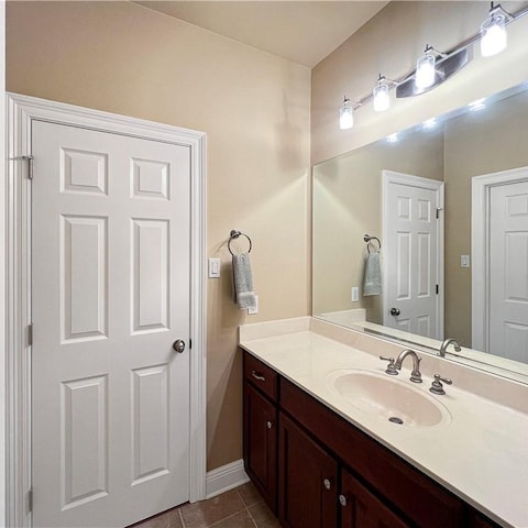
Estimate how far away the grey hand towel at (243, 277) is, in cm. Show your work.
Opposite edges: (239, 253), (246, 308)
Actual span ≈ 31.6 cm
Span in the image = sqrt((246 - 239)^2 + (308 - 253)^2) = 55 px
Focal length ≈ 300 px
Depth = focal length * actual span / span in the image = 300 * 31.6 / 55 = 172.4 cm
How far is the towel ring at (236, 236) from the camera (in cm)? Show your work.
Opposite edges: (234, 229), (234, 255)
Actual span ≈ 15.2 cm
Span in the image = 255 - 229 = 26 px
Depth = focal length * actual span / span in the image = 300 * 15.2 / 26 = 175.4 cm
